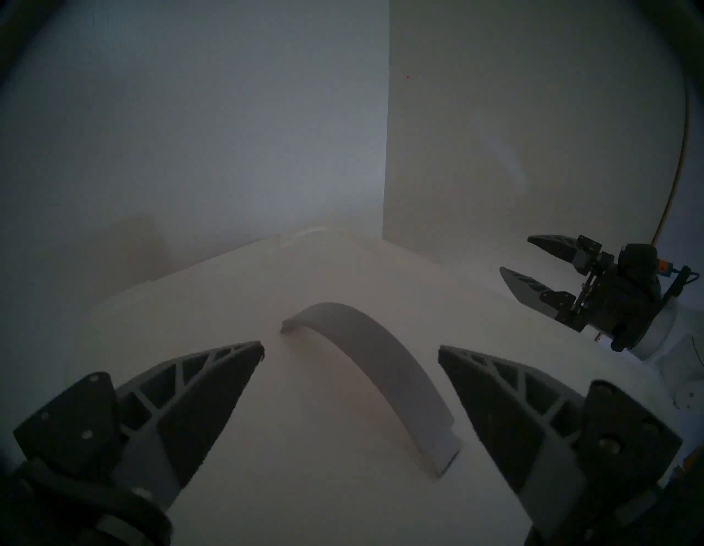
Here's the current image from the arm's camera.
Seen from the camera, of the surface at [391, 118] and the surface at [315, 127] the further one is the surface at [391, 118].
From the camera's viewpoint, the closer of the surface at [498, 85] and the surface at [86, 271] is the surface at [86, 271].
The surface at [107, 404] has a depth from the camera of 4.9 cm.
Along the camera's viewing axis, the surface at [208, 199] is 36.9 cm out.
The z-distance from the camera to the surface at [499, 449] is 6.8 cm.
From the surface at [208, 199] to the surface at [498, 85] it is 48.1 cm.
